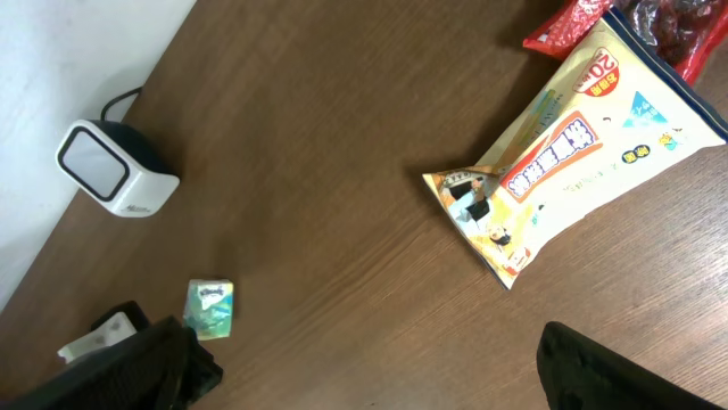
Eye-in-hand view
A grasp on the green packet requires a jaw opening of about 6.0 cm.
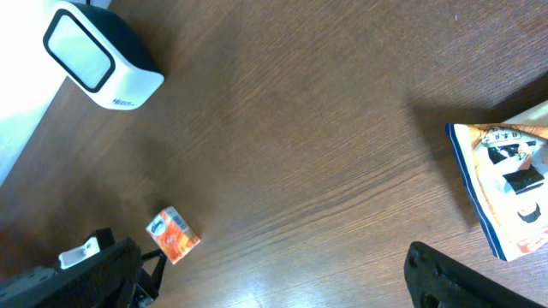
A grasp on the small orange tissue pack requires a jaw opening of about 7.6 cm.
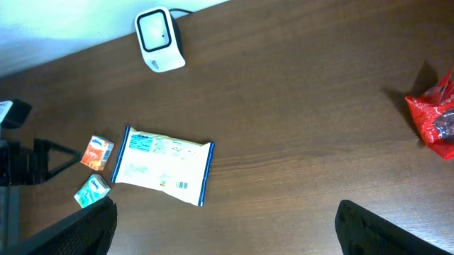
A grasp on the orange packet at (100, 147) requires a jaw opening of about 5.7 cm.
